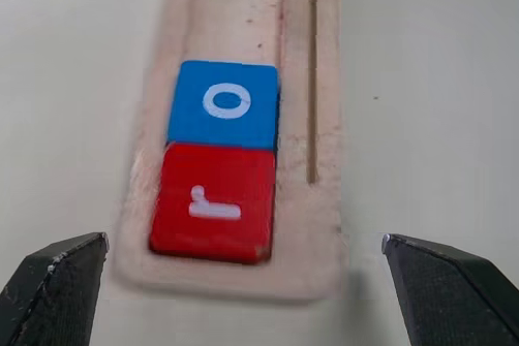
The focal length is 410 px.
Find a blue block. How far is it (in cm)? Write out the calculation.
Location: (225, 102)
Edge pixels: (173, 100), (278, 108)
Size in pixels = √((278 − 173)² + (108 − 100)²) = 105 px
Real size ≈ 3.1 cm
Distance from the camera = focal length × real size ÷ size in pixels = 410 × 3.1 ÷ 105 = 12.1 cm
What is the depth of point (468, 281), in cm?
7.0
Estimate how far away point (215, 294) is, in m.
0.107
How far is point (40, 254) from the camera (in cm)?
7.8
